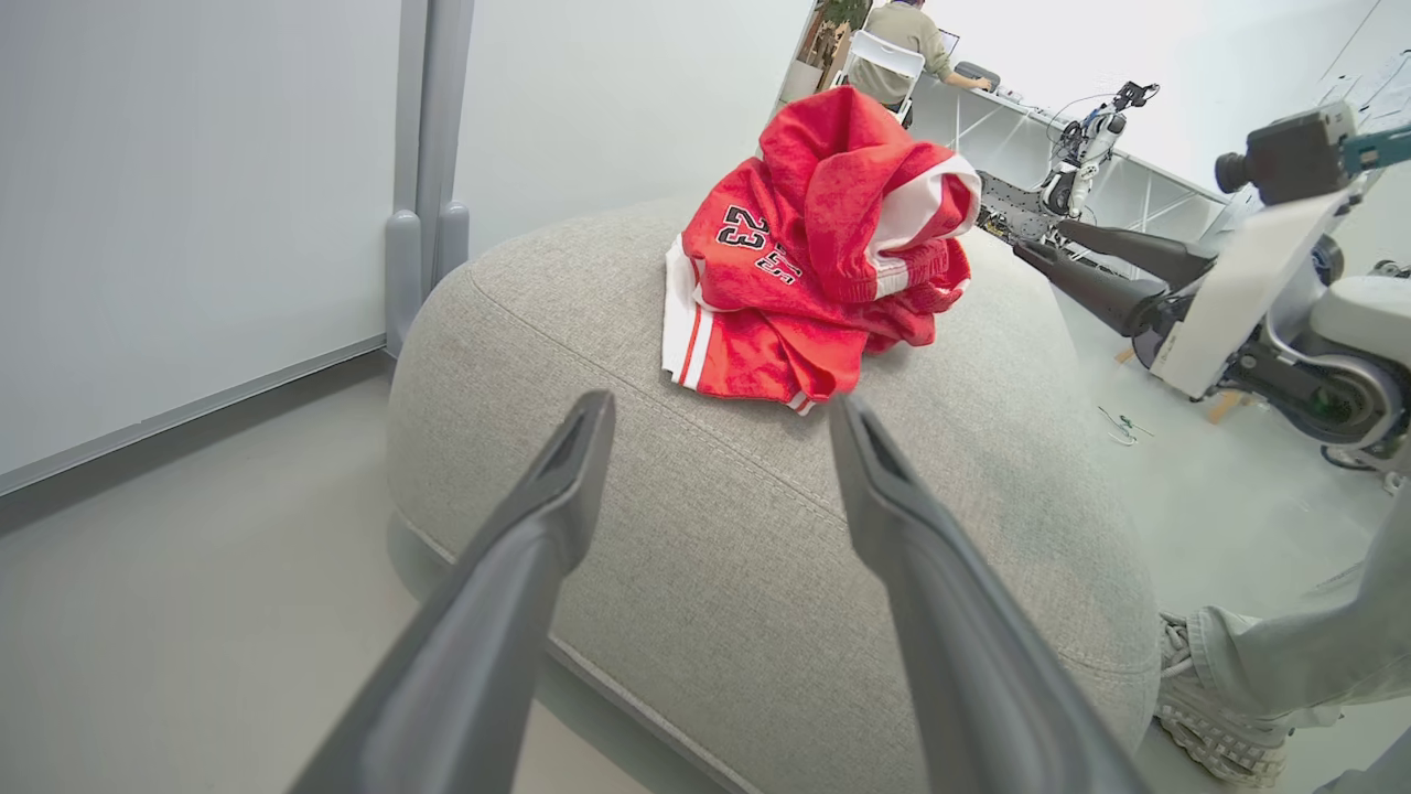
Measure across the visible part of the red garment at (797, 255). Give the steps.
Physical size ≈ 18.1 cm
Edges: (708, 197), (931, 342)
Size in the image = √((931 − 708)² + (342 − 197)²) = 266 px
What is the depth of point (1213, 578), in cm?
129.8
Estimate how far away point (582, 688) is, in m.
0.48
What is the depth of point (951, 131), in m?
3.35
